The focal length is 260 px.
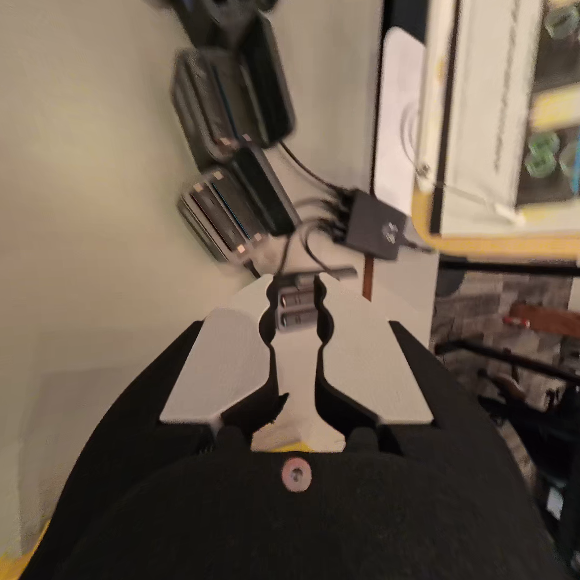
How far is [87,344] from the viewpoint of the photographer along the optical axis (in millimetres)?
230

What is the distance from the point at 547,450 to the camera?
1.548m

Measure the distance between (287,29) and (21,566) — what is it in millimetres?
524

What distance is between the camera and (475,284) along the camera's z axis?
5.785ft

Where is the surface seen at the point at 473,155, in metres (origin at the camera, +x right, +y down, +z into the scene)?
(0.170, -0.124, 0.235)

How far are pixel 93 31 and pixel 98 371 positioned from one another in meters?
0.276

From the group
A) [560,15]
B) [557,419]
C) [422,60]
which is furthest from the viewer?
[557,419]

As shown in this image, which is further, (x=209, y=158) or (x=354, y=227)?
(x=354, y=227)

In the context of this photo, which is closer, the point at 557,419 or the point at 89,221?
the point at 89,221

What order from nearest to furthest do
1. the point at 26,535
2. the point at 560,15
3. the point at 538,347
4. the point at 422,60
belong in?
the point at 560,15
the point at 26,535
the point at 422,60
the point at 538,347

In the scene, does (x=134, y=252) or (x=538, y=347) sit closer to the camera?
(x=134, y=252)

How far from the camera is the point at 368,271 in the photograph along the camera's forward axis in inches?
14.83

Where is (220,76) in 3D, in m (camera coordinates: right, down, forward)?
(-0.053, -0.164, 0.201)

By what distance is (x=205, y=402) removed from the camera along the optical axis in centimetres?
6.7

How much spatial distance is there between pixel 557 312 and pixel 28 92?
107.37 inches

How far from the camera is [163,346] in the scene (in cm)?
25.9

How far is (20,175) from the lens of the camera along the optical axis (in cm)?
19.7

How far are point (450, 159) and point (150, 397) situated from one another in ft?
0.991

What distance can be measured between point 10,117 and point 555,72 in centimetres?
41.3

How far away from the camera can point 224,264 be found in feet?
0.908

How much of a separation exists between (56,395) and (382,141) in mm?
455

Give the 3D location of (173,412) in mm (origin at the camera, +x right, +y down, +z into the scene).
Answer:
(-29, 31, 65)

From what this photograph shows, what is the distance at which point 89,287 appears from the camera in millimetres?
225
